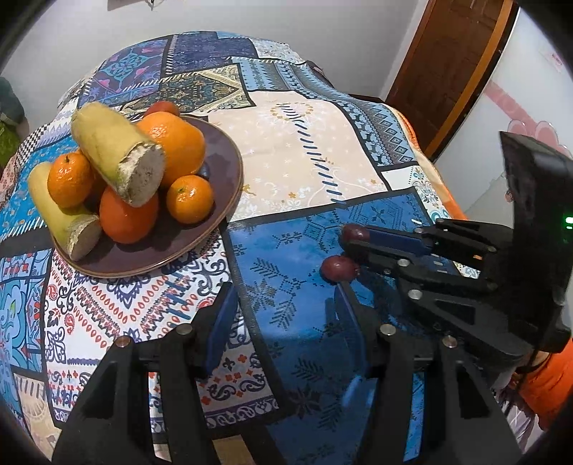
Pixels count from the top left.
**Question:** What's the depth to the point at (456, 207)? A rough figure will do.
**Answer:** approximately 0.24 m

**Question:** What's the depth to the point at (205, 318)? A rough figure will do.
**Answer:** approximately 0.08 m

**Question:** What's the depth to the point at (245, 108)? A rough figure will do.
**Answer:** approximately 0.26 m

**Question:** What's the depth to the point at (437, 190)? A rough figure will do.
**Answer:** approximately 0.24 m

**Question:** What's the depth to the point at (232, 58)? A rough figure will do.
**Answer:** approximately 0.36 m

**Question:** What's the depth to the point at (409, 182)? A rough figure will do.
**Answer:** approximately 0.23 m

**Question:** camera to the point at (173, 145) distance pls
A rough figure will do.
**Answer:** approximately 0.13 m

